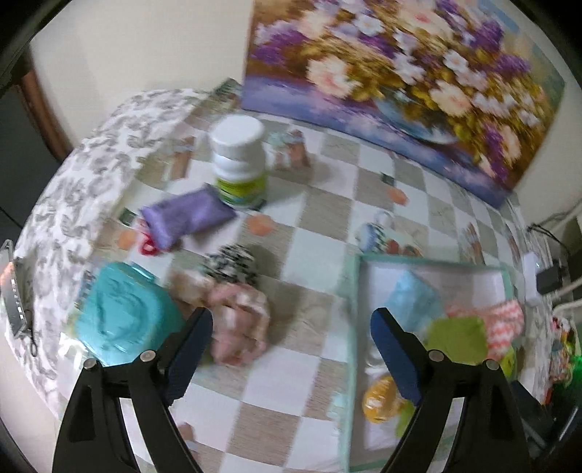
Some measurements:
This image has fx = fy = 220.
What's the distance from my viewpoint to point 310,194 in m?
0.282 m
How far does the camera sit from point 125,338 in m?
0.113 m
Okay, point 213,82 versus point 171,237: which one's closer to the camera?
point 171,237
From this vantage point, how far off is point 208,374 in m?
0.186 m
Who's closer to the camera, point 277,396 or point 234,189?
point 277,396
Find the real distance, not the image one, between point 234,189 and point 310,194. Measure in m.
0.105 m
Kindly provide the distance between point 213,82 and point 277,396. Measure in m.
0.590 m
